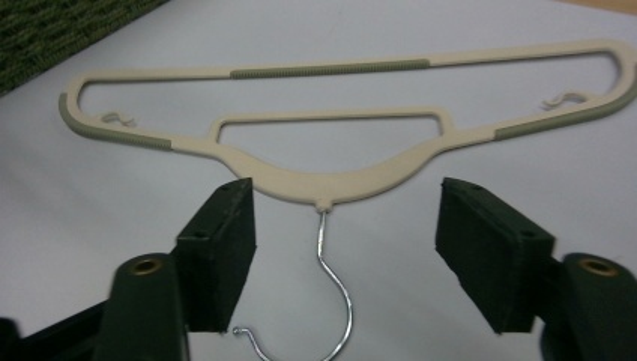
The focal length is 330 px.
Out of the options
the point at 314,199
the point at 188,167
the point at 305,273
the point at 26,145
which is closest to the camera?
the point at 305,273

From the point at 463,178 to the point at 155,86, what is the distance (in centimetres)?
23.4

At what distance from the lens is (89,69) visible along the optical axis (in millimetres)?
277

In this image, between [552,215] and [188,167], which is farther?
[188,167]

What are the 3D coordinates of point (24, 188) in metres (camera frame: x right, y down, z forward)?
(-0.186, 0.006, 0.206)

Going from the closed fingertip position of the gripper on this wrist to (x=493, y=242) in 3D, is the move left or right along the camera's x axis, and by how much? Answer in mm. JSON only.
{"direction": "right", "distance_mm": 32}

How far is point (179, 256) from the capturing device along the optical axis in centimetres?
6.7

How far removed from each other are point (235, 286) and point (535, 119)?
0.200 m

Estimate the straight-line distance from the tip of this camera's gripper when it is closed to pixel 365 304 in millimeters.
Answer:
61

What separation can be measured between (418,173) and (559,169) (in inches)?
2.99

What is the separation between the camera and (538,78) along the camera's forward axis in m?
0.220

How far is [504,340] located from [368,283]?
5.9cm

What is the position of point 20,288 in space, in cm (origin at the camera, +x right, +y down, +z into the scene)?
(-15.2, 5.5, 16.6)

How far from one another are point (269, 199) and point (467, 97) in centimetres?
14.7

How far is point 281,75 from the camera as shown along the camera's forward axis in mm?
248

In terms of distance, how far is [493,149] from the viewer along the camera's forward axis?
0.622ft

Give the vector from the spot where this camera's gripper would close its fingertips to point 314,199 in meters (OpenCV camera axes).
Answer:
(-0.011, 0.004, 0.067)

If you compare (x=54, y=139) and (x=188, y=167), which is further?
(x=54, y=139)

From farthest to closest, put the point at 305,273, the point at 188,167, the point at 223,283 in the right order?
the point at 188,167 > the point at 305,273 > the point at 223,283

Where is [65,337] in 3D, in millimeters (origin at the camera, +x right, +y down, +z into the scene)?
(-47, 29, 60)

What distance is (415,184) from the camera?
18.1 cm

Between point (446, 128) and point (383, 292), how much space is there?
4.27 inches

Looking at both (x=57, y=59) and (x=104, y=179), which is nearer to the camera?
(x=104, y=179)

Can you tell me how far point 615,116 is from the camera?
0.195 meters

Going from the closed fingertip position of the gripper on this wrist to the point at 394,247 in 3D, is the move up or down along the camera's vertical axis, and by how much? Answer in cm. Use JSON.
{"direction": "down", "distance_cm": 2.7}

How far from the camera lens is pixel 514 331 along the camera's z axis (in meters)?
0.073

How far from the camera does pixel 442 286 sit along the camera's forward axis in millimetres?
148
